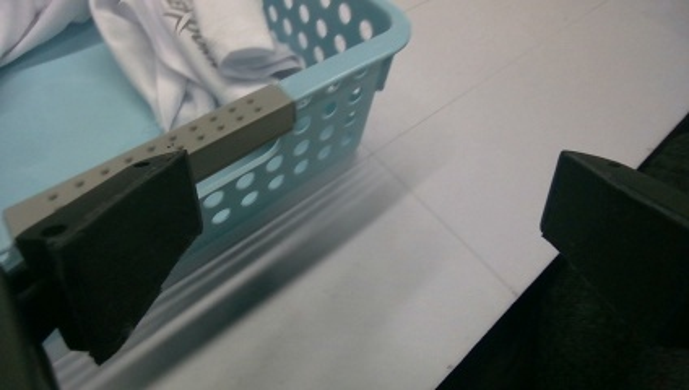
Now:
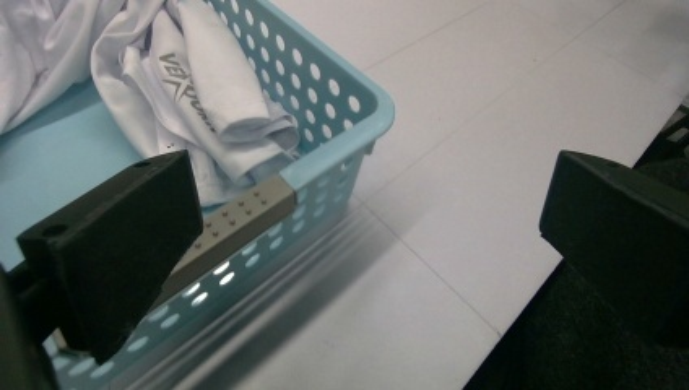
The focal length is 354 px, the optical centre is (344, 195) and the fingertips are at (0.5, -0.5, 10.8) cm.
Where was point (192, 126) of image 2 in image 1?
[193, 62]
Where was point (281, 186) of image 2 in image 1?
[278, 94]
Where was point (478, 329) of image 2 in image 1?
[492, 287]
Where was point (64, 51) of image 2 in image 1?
out of view
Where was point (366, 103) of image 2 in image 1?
[379, 25]
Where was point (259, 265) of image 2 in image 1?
[258, 207]
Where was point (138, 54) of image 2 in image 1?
out of view
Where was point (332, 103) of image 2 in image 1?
[342, 33]
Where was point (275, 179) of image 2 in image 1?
[272, 87]
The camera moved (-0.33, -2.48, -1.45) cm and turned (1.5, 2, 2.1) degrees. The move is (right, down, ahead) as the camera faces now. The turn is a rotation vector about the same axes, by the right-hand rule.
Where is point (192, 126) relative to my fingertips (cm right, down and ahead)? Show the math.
In image 1: (193, 62)
Lens distortion: small
Corrected for the turn = (193, 62) rotated by (-1.5, -2, -2.1) degrees = (175, 76)
Parallax in y = 76 - 126 = -50 px
Pixels from centre = 76 - 195 = -119 px
Depth = (focal length * move down - pixels from centre * move ahead) / parallax = (354 * (-2.48) - (-119) * (-1.45)) / (-50) = (-877.92 - 172.55) / (-50) = -1050.47 / (-50) = 21.0 cm
Right of the camera = (x - centre x) * depth / focal length = (192 - 344) * 21.0 / 354 = -9.0 cm
Down from the camera = (y - centre y) * depth / focal length = (126 - 195) * 21.0 / 354 = -4.1 cm
From the fingertips = (right, down, depth) - fingertips = (-9.0, -4.1, 21.0) - (0.5, -0.5, 10.8) = (-9.5, -3.6, 10.2) cm
If I closed now, would that point be between the fingertips? no
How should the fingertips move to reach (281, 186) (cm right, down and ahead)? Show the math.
In image 1: (278, 94)
Lens distortion: small
Corrected for the turn = (278, 94) rotated by (-1.5, -2, -2.1) degrees = (262, 106)
Parallax in y = 106 - 186 = -80 px
Pixels from centre = 106 - 195 = -89 px
Depth = (focal length * move down - pixels from centre * move ahead) / parallax = (354 * (-2.48) - (-89) * (-1.45)) / (-80) = (-877.92 - 129.05) / (-80) = -1006.97 / (-80) = 12.6 cm
Right of the camera = (x - centre x) * depth / focal length = (281 - 344) * 12.6 / 354 = -2.2 cm
Down from the camera = (y - centre y) * depth / focal length = (186 - 195) * 12.6 / 354 = -0.3 cm
From the fingertips = (right, down, depth) - fingertips = (-2.2, -0.3, 12.6) - (0.5, -0.5, 10.8) = (-2.7, 0.2, 1.8) cm
If I closed now, would that point be between the fingertips? no
